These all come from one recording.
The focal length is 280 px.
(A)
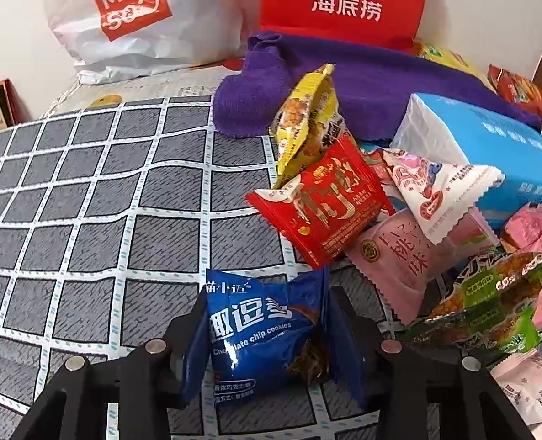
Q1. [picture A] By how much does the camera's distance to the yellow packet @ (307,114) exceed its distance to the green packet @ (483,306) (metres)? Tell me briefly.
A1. 0.051 metres, approximately.

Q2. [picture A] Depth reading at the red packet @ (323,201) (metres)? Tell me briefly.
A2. Estimated at 0.131 metres.

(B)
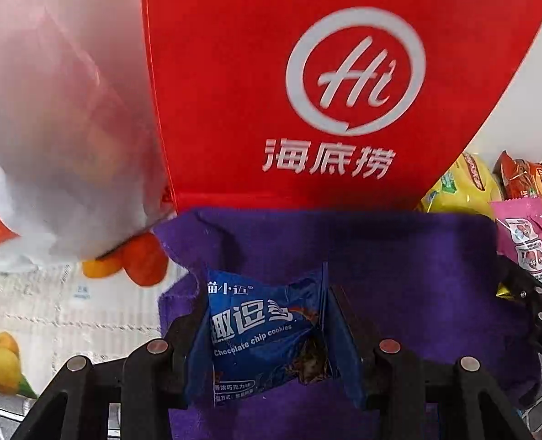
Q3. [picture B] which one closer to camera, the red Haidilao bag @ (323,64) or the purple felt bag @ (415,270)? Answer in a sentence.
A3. That would be the red Haidilao bag.

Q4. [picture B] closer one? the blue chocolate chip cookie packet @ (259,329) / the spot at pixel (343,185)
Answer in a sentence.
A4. Pretty sure it's the blue chocolate chip cookie packet @ (259,329).

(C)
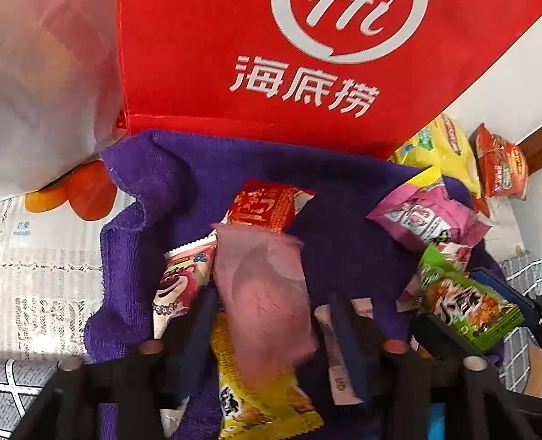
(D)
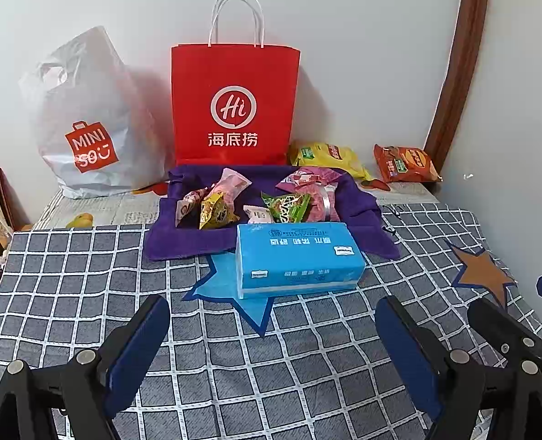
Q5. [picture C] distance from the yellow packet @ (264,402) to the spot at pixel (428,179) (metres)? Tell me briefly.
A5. Looks like 0.241 metres.

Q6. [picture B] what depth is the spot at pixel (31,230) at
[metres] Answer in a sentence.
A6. Its depth is about 0.133 metres.

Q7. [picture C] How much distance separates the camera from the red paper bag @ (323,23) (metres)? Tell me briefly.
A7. About 0.118 metres from the camera.

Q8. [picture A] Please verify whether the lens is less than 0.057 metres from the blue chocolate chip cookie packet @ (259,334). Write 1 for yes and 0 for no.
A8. 0

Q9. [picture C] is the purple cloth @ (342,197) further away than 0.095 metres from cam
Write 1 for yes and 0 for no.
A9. 1

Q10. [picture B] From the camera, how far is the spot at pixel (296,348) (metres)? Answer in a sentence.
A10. The spot at pixel (296,348) sits about 0.103 metres away.

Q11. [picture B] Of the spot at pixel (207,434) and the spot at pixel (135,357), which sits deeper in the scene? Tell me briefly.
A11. The spot at pixel (207,434), by depth.

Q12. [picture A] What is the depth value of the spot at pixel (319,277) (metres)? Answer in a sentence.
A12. It's 0.111 metres away.

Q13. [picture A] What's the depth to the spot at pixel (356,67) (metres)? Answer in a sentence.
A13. It's roughly 0.319 metres from the lens.

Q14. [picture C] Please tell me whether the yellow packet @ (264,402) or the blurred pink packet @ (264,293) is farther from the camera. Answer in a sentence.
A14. The blurred pink packet is farther.

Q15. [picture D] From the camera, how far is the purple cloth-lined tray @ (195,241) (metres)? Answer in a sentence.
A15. I'd estimate 0.380 metres.

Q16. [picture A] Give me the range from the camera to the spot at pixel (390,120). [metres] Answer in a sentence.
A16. I'd estimate 0.188 metres.

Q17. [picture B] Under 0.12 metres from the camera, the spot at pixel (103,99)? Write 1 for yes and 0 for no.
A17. 0

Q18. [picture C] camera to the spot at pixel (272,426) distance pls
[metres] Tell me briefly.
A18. Maybe 0.102 metres.

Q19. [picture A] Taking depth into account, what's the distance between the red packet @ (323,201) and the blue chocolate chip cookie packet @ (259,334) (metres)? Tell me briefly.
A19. Just about 0.068 metres.

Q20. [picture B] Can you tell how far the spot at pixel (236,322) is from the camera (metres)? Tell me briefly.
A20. 0.098 metres from the camera.

